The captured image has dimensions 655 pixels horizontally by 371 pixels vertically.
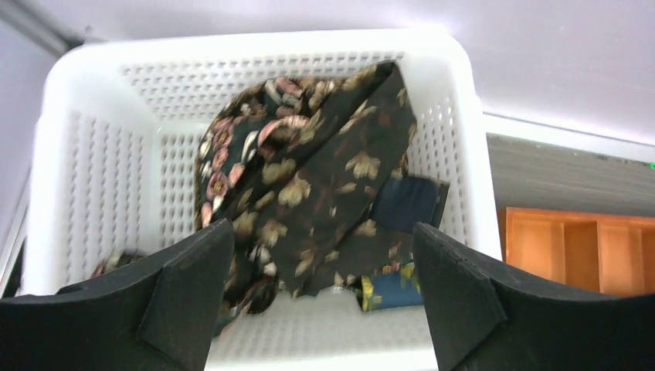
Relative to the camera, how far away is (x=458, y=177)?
0.276 meters

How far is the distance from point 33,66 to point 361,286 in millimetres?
419

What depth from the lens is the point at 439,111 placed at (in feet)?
0.971

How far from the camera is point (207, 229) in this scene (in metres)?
0.126

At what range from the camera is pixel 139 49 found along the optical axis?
274 mm

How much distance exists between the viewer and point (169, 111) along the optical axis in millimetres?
339

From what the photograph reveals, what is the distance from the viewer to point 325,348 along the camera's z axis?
0.250 metres

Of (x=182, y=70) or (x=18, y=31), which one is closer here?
(x=182, y=70)

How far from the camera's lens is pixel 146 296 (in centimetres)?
7.7

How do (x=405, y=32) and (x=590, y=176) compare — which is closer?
(x=405, y=32)

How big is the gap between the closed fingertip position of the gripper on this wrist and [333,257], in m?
0.144

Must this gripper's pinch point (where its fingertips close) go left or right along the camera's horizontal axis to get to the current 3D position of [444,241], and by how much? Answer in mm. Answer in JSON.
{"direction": "right", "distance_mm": 42}

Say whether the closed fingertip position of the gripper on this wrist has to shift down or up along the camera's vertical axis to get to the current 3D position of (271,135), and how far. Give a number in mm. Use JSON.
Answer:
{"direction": "up", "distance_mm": 61}

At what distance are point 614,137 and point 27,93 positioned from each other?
66.5cm

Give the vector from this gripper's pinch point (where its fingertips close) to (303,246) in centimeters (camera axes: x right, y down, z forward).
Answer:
(-1.7, 3.2, 13.0)

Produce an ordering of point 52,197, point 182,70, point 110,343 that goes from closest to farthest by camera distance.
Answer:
point 110,343
point 52,197
point 182,70

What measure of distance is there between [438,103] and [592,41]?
0.385 feet

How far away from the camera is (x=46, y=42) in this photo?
0.361 meters

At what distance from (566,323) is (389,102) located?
0.809 ft

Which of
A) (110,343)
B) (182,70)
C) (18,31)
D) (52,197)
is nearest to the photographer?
(110,343)

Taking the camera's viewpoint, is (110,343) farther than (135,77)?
No

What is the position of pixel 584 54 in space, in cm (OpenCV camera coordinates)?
(20.7, -10.7, 26.6)

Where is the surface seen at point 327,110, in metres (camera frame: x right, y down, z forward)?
(0.000, -0.064, 0.277)

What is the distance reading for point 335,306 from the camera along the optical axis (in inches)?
12.48

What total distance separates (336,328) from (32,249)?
0.237 meters

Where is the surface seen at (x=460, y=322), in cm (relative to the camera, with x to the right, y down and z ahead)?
(3.8, 3.9, 9.5)

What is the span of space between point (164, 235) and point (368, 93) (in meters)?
0.251
